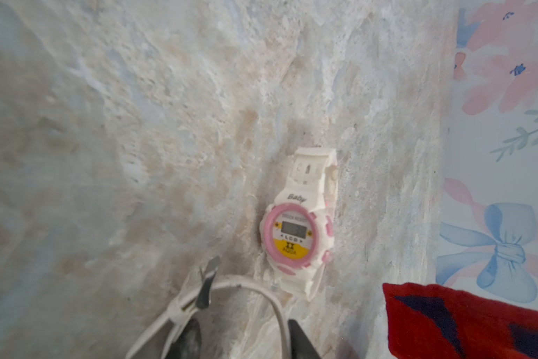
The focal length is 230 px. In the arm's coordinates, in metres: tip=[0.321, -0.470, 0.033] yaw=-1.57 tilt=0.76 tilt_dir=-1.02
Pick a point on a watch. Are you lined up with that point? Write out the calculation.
Watch: pixel (297, 234)
Spot straight below the gripper: (224, 312)
Offset right in the image ≈ 0.024 m
Offset up in the image ≈ 0.035 m
Image right, in the arm's axes = (cos(yaw), sin(yaw)) = (cos(-1.57), sin(-1.57)) = (0.001, -1.000)
Image up, in the arm's axes = (-sin(yaw), cos(yaw)) = (1.000, 0.001)
Move = offset right * image right + offset up * image up = 0.024 * (0.001, -1.000) + 0.035 * (1.000, 0.001) = (0.035, -0.024) m
Goal = tip + move = (0.321, -0.470) + (0.035, -0.024) = (0.356, -0.494) m
Length of the move = sqrt(0.035^2 + (-0.024)^2) = 0.042 m
Lined up (within 0.02 m)? 0.042 >= 0.02, so no
